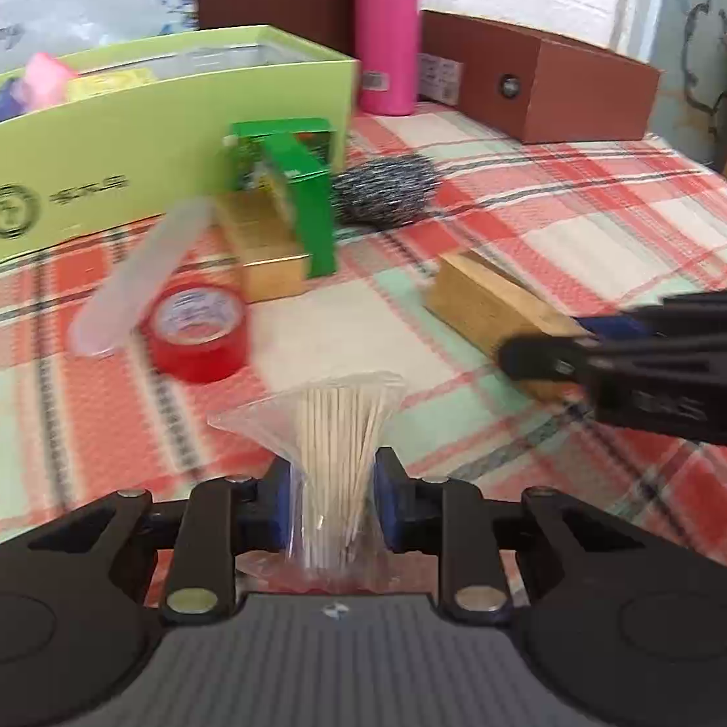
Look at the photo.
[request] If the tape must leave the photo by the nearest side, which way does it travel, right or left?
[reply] Left
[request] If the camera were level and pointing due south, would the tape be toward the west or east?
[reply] East
